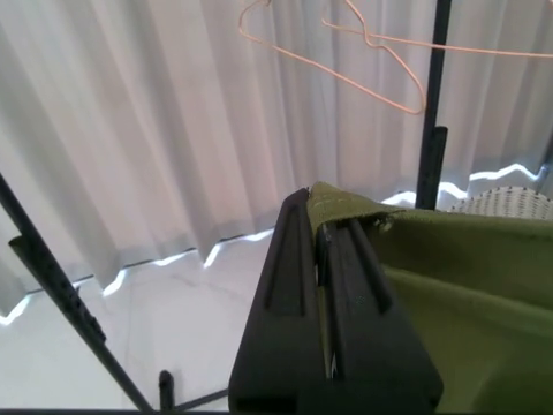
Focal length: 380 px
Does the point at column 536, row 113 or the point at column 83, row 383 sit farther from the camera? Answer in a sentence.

The point at column 536, row 113 is more distant.

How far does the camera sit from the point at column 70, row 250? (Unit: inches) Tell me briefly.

55.7 inches or so.

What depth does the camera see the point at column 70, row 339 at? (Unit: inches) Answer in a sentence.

It's 52.0 inches away.

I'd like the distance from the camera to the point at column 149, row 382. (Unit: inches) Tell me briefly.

Estimated at 45.7 inches.

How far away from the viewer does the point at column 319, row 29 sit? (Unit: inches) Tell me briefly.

Looks like 45.9 inches.

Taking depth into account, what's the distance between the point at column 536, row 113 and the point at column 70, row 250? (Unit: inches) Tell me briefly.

Looks like 79.1 inches.

